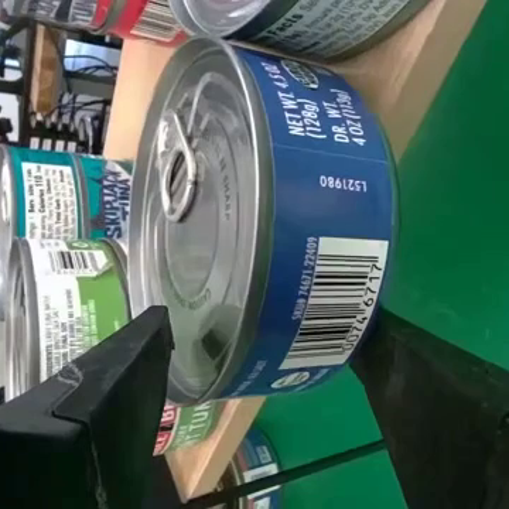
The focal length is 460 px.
the silver-lidded can at (324, 30) forward separation from the jaw tips along the gripper's pointing direction (cm)	1.1
up-down alignment to the tin at (265, 177), tool frame (cm; count up as positive)	+3.9
L/R offset from the jaws to the silver-lidded can at (324, 30) (cm; positive means right)	+1.0
left/right shift for the tin at (265, 177) (cm; count right as positive)	-0.4
